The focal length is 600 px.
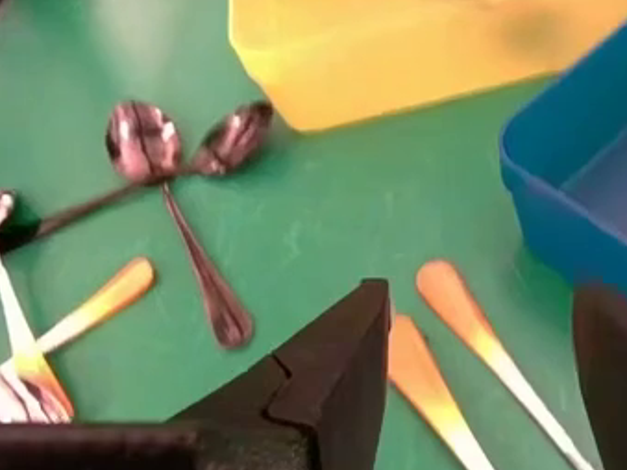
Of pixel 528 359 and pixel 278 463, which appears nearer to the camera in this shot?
pixel 278 463

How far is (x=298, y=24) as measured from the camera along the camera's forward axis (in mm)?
395

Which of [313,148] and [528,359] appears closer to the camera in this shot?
[528,359]

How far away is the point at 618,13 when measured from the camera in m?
0.281

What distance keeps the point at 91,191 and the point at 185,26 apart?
144 millimetres

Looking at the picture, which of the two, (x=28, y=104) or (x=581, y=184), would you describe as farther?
(x=28, y=104)

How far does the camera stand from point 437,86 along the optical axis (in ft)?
1.037

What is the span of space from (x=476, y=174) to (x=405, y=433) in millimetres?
131

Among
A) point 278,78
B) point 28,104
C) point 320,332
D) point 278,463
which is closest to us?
point 278,463

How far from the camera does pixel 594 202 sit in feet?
0.876

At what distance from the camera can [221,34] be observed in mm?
416

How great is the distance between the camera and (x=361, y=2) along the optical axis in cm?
39.4

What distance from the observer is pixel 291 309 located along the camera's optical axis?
283 millimetres

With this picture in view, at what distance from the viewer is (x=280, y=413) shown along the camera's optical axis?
0.203 ft

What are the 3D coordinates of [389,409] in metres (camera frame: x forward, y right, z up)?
(0.246, 0.031, -0.071)

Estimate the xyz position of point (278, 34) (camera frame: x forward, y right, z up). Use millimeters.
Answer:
(389, -22, 129)

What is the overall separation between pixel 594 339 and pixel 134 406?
23.3 centimetres

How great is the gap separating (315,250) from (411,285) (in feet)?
0.172

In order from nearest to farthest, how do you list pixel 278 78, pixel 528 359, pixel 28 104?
pixel 528 359 → pixel 278 78 → pixel 28 104

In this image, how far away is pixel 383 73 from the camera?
0.304 meters

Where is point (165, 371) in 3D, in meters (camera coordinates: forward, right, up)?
(0.285, -0.064, -0.060)

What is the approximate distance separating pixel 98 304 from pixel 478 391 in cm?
18.6

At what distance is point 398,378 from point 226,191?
0.144 meters
